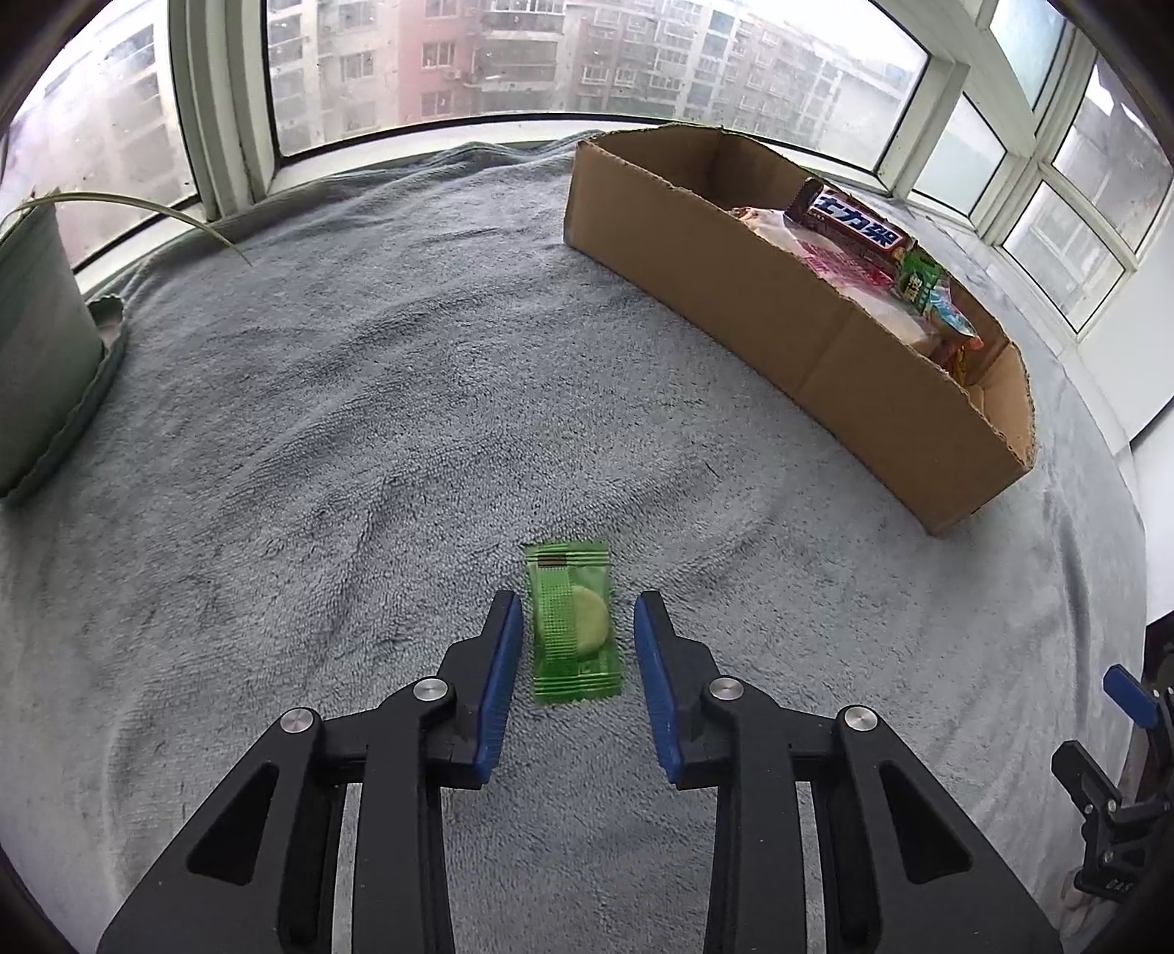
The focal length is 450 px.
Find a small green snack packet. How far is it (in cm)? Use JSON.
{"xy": [577, 657], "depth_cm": 12.0}
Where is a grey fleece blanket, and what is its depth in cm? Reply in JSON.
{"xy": [332, 442], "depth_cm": 14.4}
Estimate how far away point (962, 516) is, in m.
0.147
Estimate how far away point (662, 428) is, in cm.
16.7
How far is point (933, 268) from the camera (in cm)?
17.6
